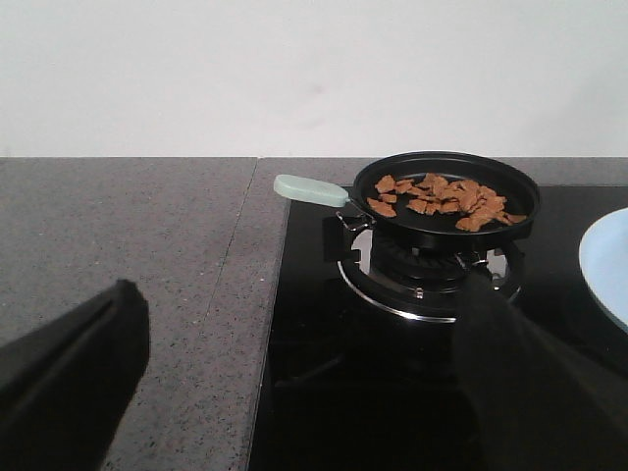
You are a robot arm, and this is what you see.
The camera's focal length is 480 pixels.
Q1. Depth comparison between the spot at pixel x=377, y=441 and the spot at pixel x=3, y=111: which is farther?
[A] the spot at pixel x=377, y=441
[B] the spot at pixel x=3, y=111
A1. [B] the spot at pixel x=3, y=111

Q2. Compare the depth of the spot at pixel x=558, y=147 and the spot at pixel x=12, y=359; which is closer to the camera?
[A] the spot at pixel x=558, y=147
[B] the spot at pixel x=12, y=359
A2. [B] the spot at pixel x=12, y=359

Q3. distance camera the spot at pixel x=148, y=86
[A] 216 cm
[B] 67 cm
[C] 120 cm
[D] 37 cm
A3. [B] 67 cm

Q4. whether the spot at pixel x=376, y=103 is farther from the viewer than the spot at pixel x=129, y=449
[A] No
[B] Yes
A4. [B] Yes

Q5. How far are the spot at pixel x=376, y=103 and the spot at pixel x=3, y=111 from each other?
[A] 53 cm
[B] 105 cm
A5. [A] 53 cm

